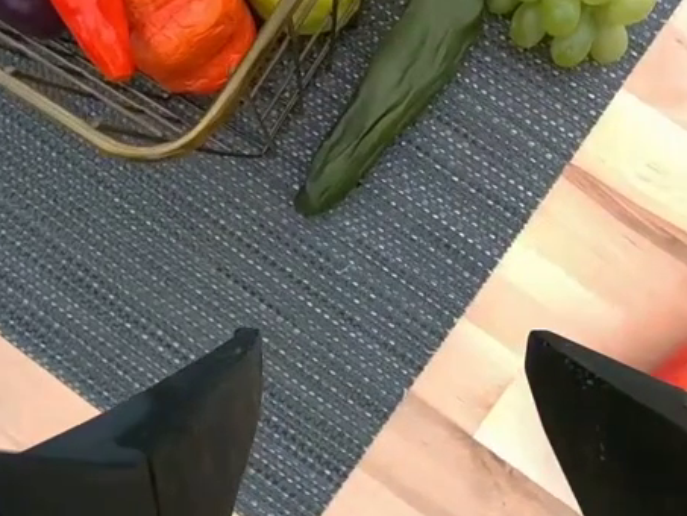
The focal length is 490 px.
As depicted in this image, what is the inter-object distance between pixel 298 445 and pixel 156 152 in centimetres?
17.2

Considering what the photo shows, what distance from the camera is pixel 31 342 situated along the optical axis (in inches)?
10.20

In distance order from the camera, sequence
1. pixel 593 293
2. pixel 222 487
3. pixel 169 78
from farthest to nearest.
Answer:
pixel 593 293, pixel 169 78, pixel 222 487

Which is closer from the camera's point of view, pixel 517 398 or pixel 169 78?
pixel 169 78

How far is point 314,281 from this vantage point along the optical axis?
0.814 feet

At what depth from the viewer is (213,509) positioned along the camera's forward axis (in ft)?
0.26

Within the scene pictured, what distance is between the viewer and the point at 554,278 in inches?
9.45

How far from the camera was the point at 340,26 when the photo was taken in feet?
0.78

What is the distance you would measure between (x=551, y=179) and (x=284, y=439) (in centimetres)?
18.6

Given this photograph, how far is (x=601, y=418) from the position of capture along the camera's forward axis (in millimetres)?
79

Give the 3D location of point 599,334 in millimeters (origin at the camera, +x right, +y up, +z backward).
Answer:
(126, -38, -238)

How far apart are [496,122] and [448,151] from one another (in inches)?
1.10

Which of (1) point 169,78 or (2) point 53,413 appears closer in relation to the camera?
(1) point 169,78

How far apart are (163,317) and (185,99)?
113mm

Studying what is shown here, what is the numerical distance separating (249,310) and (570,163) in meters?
0.18

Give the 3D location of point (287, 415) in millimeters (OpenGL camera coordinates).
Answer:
(-28, -79, -247)

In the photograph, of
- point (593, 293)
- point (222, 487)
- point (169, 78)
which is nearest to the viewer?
point (222, 487)

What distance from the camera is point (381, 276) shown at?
0.806 feet

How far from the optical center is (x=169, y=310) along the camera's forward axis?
0.25 metres

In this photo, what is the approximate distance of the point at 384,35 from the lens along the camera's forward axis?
9.79 inches

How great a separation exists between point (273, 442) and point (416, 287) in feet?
0.35

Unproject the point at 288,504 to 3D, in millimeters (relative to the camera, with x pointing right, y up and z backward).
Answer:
(-27, -125, -246)

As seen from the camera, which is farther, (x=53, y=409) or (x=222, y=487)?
(x=53, y=409)
